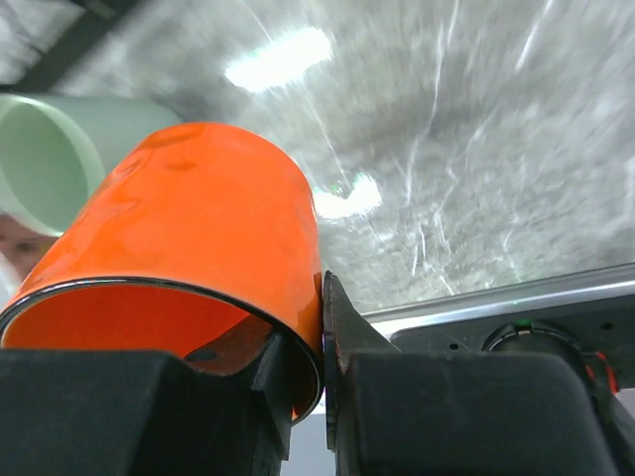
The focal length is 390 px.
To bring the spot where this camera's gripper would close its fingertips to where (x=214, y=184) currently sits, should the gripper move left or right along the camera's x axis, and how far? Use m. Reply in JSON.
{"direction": "left", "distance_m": 0.027}

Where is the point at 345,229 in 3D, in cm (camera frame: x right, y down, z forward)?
(1.5, -0.5, 29.3)

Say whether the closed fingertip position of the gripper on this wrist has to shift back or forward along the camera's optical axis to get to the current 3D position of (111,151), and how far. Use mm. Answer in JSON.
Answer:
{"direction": "forward", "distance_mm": 61}

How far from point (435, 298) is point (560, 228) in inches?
3.84

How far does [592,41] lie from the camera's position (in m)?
0.21

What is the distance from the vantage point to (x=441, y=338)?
0.31 metres

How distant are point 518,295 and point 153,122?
277mm

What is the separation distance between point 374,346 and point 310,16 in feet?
0.75

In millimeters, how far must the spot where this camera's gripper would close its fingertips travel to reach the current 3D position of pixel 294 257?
38

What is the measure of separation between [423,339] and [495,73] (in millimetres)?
198

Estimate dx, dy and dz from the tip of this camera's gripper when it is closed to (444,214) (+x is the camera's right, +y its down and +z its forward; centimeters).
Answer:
(8.7, -3.3, 11.9)

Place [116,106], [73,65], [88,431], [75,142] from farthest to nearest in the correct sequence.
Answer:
[73,65]
[116,106]
[75,142]
[88,431]

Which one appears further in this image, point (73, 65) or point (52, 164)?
point (73, 65)

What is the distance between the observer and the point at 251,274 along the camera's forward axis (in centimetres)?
9.6

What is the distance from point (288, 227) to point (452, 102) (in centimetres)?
17.0

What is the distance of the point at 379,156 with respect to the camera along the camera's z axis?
0.27 metres

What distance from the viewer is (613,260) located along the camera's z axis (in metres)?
0.25

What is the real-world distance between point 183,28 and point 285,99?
0.09 meters

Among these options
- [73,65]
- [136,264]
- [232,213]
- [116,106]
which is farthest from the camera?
[73,65]

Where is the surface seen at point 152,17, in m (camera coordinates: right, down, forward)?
(-0.121, -0.152, 0.269)

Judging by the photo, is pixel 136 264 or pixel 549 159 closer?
pixel 136 264

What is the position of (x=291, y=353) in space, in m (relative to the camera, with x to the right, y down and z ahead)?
(-0.007, 0.025, 0.081)

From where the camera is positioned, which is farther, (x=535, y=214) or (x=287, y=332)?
(x=535, y=214)

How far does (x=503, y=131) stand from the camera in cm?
23.8

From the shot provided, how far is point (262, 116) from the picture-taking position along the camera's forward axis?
276 mm

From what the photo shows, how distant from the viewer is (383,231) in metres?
0.28

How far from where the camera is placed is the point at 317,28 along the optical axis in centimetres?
24.4
